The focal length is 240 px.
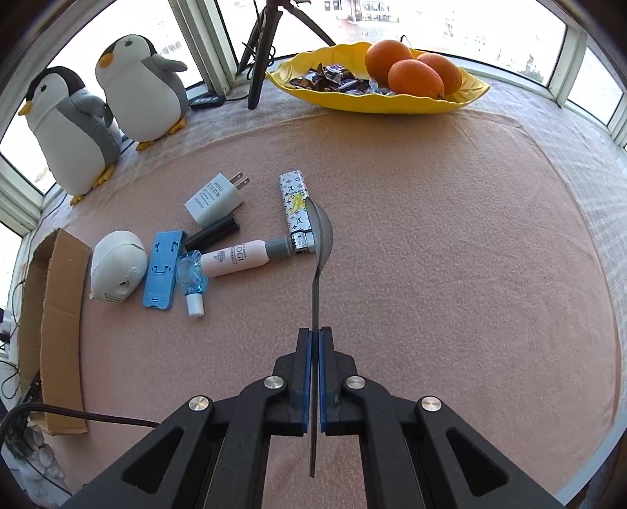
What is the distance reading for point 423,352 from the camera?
0.152 m

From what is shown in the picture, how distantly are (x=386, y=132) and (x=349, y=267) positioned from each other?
17.0 cm

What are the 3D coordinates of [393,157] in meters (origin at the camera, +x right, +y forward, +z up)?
(0.080, 0.216, 0.116)

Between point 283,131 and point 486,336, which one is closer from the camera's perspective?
point 486,336

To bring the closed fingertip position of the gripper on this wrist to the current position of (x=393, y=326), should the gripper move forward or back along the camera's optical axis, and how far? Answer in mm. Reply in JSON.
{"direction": "forward", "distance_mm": 32}

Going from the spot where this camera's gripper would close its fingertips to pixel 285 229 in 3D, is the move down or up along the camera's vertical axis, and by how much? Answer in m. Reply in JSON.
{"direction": "up", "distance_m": 0.072}

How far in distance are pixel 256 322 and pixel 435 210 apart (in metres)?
0.176

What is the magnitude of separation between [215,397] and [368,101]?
29.7 cm

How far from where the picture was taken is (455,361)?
5.74 inches

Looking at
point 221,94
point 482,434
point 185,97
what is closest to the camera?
point 482,434

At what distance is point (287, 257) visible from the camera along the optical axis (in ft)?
0.622

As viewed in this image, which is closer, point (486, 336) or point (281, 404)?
point (281, 404)

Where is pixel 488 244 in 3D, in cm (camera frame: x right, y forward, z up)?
(15.3, 17.3, 2.5)

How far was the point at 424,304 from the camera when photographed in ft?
0.538

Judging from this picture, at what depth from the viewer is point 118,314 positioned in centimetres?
19.1

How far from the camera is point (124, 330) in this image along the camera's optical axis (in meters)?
0.184

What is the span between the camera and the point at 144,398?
0.159 meters

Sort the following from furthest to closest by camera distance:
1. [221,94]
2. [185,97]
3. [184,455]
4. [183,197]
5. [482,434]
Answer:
1. [221,94]
2. [185,97]
3. [183,197]
4. [482,434]
5. [184,455]

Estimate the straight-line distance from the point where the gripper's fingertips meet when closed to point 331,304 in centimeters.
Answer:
4.6

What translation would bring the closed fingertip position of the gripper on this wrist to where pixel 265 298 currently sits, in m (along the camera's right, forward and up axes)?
(-0.038, 0.050, 0.016)

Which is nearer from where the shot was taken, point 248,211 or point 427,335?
point 427,335

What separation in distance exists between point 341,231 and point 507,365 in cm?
17.8

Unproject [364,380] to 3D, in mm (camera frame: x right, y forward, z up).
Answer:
(18, 78, -38)

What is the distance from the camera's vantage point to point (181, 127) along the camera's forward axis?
0.296m

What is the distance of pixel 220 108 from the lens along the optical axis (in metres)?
0.300

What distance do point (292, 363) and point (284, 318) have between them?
83mm

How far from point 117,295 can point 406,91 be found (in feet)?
1.250
